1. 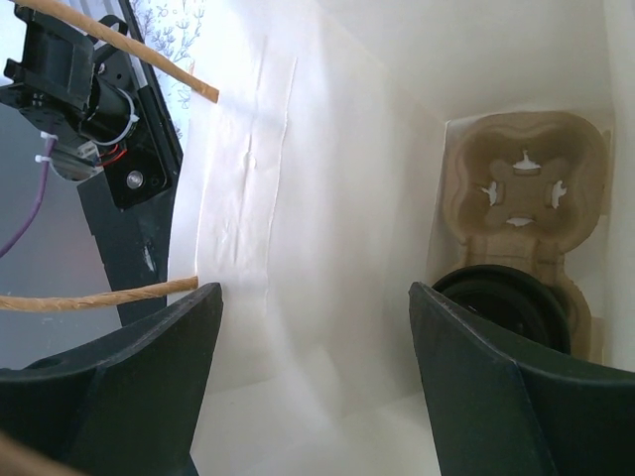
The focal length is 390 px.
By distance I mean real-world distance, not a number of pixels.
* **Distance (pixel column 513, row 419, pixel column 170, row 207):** 406 millimetres
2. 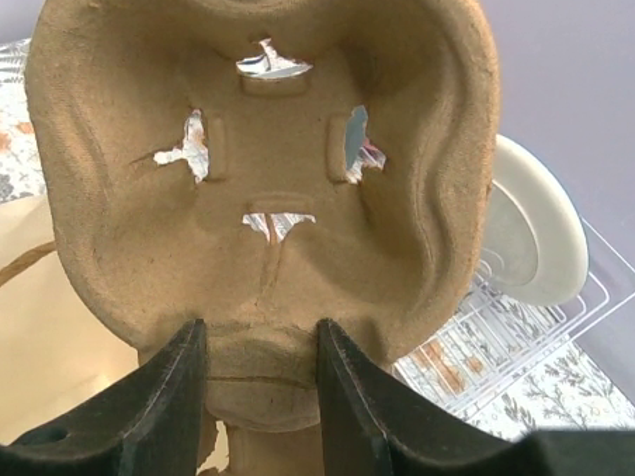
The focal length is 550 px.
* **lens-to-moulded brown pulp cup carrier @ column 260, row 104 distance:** 159 millimetres
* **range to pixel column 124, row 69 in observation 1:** 446 millimetres
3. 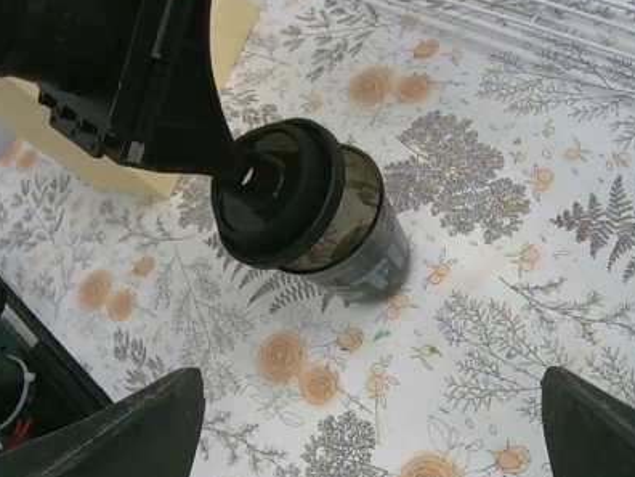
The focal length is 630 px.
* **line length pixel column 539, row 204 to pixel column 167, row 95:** 252 millimetres
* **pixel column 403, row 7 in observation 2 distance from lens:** 118 millimetres
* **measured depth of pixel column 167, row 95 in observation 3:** 310 millimetres
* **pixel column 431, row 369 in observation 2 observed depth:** 587 millimetres
